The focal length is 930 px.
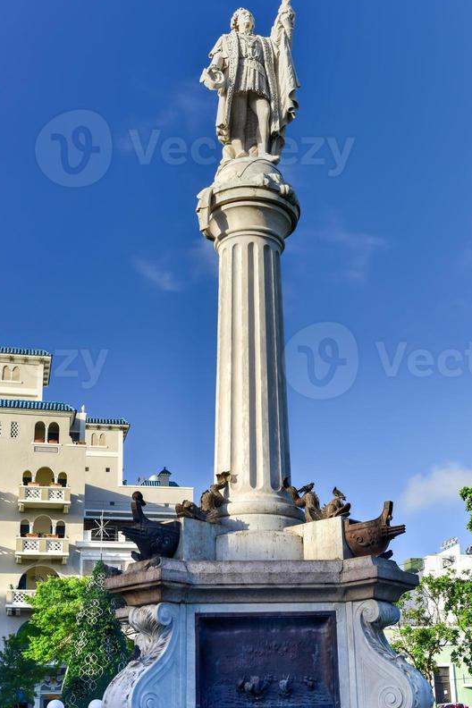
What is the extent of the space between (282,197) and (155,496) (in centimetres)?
6117

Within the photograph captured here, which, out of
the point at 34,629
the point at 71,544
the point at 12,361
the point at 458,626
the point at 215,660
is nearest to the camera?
the point at 215,660

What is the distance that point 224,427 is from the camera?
1332 cm

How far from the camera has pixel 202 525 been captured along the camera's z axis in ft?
39.0

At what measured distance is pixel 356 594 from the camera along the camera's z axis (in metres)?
11.2

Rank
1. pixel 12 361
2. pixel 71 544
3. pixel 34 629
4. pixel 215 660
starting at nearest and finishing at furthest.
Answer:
1. pixel 215 660
2. pixel 34 629
3. pixel 71 544
4. pixel 12 361

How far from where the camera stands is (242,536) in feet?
39.7

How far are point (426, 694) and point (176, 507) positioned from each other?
12.7ft

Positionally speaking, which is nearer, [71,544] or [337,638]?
[337,638]

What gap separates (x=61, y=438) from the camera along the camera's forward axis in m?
66.8

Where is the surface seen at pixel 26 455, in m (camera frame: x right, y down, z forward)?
(-14.71, 7.12, 64.88)

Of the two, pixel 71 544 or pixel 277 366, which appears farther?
pixel 71 544

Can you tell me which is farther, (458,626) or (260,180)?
(458,626)

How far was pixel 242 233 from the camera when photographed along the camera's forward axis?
1420 cm

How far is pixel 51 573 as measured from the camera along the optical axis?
62.9 meters

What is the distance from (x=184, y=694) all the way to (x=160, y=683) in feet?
1.10

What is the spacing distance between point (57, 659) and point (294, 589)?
40.6 m

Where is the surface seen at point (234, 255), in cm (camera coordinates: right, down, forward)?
(-2, -152, 1424)

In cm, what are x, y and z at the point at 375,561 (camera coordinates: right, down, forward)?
(166, 248, 1096)

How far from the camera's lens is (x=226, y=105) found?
1514 cm

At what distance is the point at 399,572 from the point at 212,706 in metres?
2.77

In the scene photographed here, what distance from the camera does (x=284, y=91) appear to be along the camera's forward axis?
49.9 ft

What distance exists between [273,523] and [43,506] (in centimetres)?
5383
